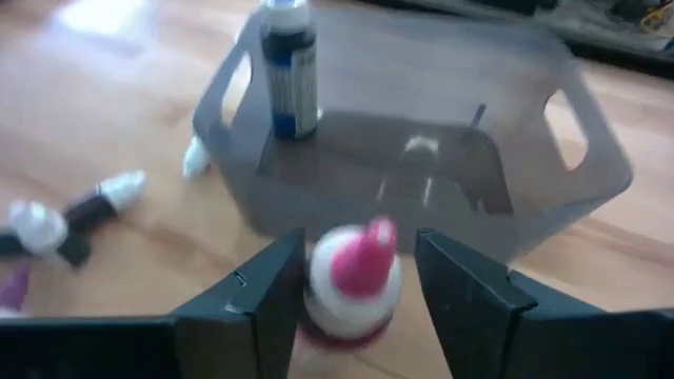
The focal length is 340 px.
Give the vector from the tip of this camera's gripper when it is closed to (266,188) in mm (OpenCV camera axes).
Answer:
(-48, -19, 77)

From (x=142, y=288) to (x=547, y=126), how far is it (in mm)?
323

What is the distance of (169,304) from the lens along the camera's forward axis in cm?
18.5

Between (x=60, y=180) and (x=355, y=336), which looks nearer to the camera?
(x=355, y=336)

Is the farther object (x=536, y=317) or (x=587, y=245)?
(x=587, y=245)

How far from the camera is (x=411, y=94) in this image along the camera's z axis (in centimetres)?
30.3

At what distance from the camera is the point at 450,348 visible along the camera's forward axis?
0.277 ft

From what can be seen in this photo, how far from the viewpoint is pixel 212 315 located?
0.057 meters

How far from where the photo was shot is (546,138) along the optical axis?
0.917ft

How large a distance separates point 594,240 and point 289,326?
22.8cm

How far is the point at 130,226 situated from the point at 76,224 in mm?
27

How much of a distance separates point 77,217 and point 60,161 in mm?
75

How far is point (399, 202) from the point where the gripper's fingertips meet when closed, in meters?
0.125

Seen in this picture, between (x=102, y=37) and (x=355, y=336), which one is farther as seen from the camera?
(x=102, y=37)

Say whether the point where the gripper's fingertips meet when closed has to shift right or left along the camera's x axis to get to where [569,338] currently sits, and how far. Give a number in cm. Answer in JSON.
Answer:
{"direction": "right", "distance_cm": 2.3}

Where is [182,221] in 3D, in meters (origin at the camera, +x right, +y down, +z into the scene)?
(-0.097, 0.021, 0.217)

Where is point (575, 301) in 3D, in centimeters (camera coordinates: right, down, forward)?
(4.4, 2.1, 6.3)

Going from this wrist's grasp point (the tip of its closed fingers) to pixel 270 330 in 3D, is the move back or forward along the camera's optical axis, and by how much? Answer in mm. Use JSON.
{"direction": "back", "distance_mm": 44}

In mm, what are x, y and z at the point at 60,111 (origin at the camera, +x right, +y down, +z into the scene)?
(-221, -63, 273)

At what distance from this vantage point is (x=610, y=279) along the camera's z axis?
0.671 ft

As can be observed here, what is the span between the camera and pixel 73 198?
0.224 m

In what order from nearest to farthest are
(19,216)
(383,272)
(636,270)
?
(383,272) < (19,216) < (636,270)

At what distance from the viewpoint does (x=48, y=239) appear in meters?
0.172

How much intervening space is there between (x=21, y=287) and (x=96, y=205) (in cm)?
5.3

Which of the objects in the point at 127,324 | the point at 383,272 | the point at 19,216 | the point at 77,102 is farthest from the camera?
the point at 77,102

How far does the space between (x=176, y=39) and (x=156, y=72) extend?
0.056 m

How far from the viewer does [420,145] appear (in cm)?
26.5
